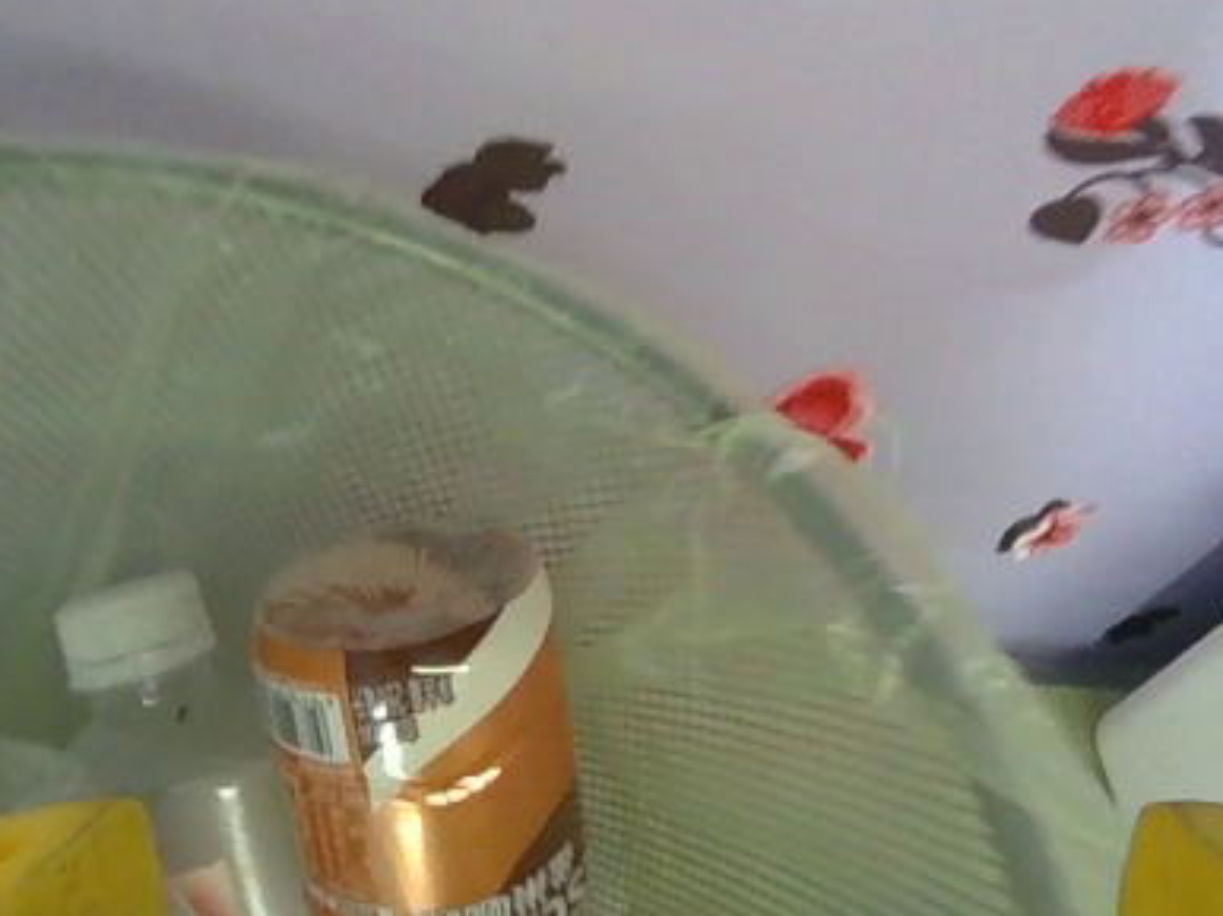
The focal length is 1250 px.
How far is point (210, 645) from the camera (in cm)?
26.6
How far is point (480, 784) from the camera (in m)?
0.222
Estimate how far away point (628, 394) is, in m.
0.246
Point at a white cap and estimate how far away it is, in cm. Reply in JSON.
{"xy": [134, 632], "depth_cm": 26.5}
